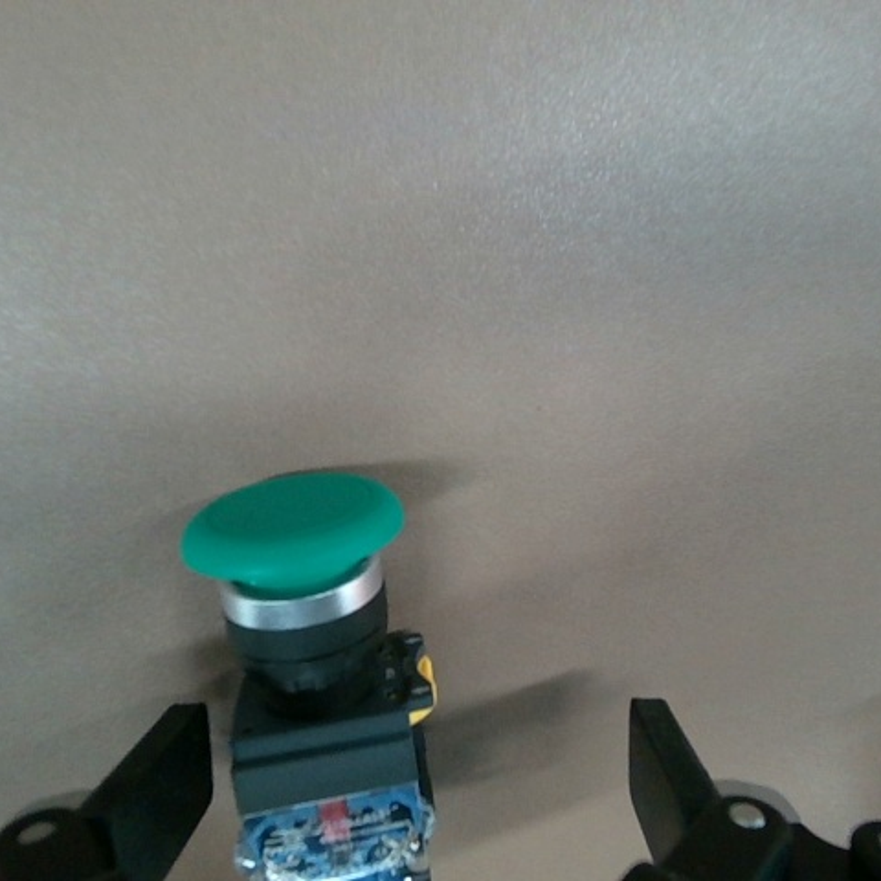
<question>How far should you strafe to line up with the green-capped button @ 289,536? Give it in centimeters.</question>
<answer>left 2.1 centimeters</answer>
